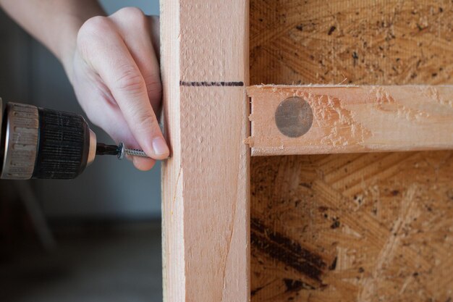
- camera range to the screw (centimeters): 38.5
- camera range to the spot at [285, 92] (centimeters): 34.8
- camera range to the spot at [355, 245] (centimeters): 43.9
- camera range to the spot at [452, 101] (centimeters): 37.5
- camera range to the spot at [10, 158] (centimeters): 33.5
